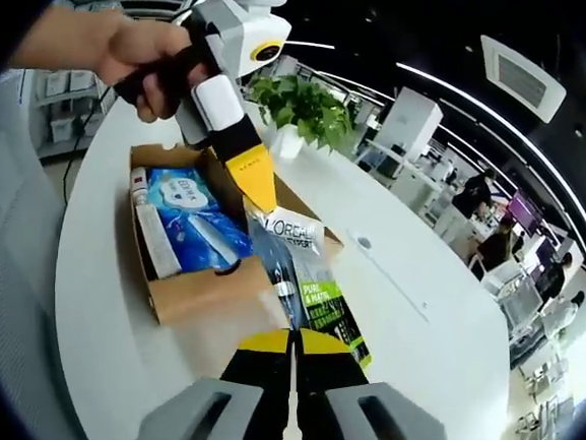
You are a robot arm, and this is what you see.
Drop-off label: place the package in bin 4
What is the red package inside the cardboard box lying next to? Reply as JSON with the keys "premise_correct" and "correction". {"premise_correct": false, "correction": "The large package inside the cardboard box is blue, not red."}
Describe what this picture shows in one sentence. A hand-held gripper with yellow tips is over a white table in an office, where a cardboard box of packaged items, some L'Oréal packages and a leafy plant are visible, while a hand holds a second gripper.
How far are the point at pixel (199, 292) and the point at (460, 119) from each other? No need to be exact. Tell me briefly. 6663 mm or so.
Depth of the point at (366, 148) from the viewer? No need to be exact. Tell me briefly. It's about 3808 mm away.
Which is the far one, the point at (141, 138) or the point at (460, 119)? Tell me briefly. I'd go with the point at (460, 119).
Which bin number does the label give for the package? Bin 4
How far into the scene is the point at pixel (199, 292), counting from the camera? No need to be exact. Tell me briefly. Around 183 mm.
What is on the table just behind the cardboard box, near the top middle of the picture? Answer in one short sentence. It is a green leafy plant in a white pot.
